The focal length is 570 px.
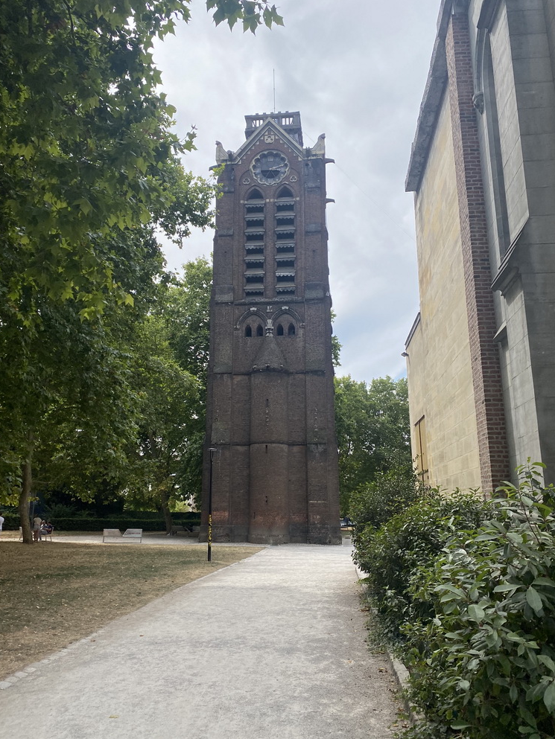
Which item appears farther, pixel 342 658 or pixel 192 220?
pixel 192 220

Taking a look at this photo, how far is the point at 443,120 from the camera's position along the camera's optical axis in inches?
516

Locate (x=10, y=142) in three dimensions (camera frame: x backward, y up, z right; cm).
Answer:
(-732, 290, -341)

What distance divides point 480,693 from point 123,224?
20.0ft

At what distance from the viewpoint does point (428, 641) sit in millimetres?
3974

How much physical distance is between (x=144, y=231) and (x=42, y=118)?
32.6 ft

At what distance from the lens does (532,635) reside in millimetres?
2647

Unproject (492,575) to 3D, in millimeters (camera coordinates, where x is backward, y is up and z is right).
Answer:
(-2865, -1026, 1070)

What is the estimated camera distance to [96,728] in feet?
14.0

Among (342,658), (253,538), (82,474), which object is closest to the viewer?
(342,658)

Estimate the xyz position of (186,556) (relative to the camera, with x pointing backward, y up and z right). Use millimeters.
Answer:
(-21326, -6925, -3368)

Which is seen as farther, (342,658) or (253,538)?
(253,538)

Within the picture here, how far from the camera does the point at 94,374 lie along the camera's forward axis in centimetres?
1251

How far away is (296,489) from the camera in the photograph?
112ft

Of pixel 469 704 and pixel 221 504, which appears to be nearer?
pixel 469 704

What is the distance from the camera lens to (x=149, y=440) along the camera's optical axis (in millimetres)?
40079

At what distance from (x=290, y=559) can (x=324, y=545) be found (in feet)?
38.8

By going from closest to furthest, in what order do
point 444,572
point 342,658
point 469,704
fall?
point 469,704 → point 444,572 → point 342,658

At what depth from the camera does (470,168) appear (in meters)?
10.3

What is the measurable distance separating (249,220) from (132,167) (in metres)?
33.3

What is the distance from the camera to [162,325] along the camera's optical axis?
37.1 metres

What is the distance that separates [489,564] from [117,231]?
12.9 meters

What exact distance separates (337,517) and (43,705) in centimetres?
3027
